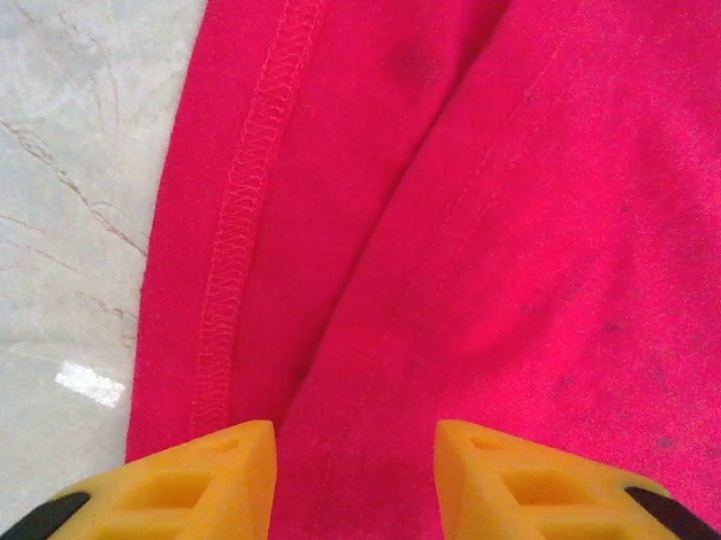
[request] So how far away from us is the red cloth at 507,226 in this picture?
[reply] 11.3 cm
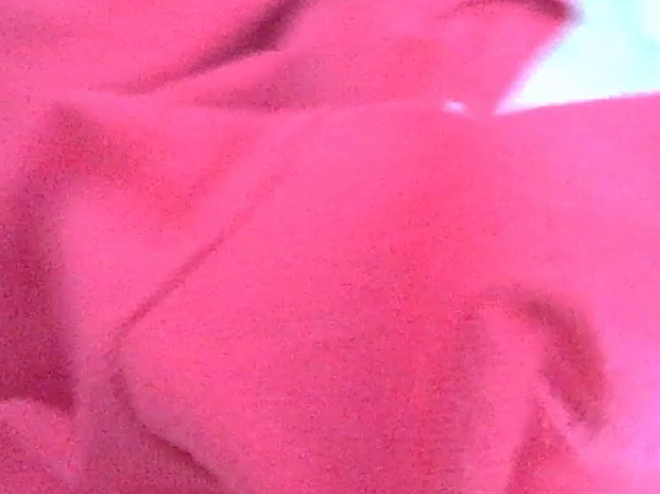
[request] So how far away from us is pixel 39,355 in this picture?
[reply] 16.0 cm
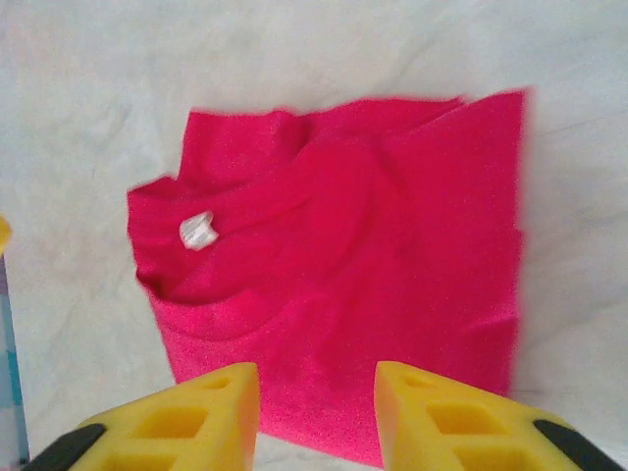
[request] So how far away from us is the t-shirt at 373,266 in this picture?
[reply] 18.4 cm
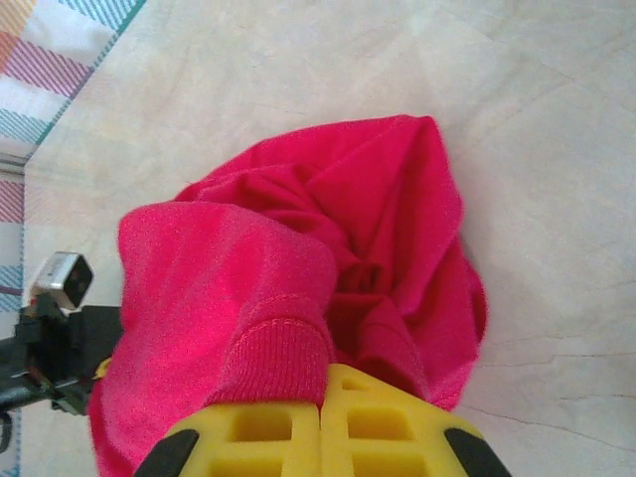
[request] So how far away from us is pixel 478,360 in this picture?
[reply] 18.5 cm
